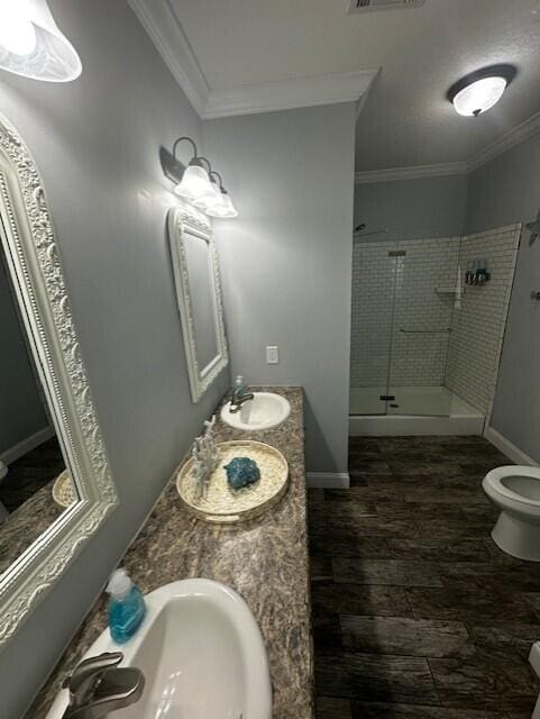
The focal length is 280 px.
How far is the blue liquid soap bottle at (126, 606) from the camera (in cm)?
60.0
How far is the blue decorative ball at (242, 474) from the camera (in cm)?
105.9
